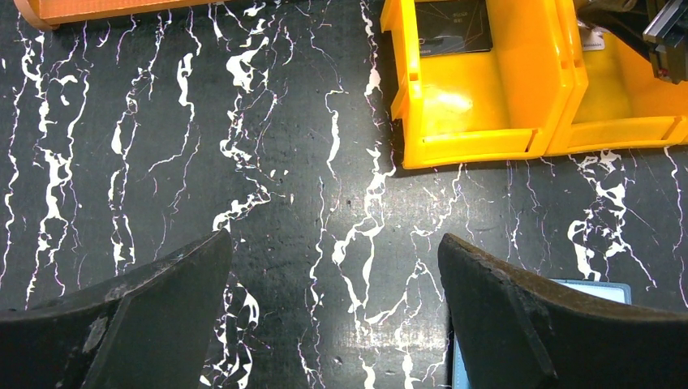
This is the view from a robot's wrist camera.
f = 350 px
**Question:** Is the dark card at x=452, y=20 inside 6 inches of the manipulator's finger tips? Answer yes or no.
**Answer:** no

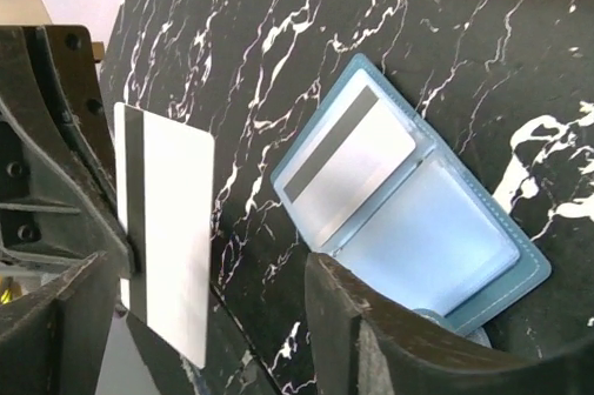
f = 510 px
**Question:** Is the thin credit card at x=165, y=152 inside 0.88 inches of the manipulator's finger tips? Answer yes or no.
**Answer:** no

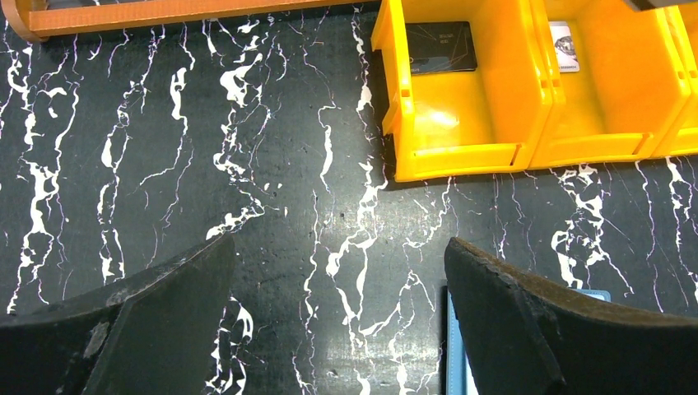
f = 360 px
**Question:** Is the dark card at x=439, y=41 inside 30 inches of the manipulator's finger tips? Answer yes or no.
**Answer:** yes

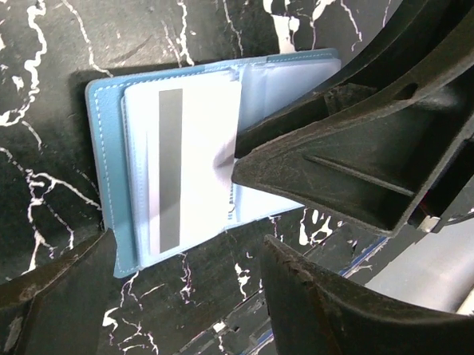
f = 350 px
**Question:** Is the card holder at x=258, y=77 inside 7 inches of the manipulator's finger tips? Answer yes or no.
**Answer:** yes

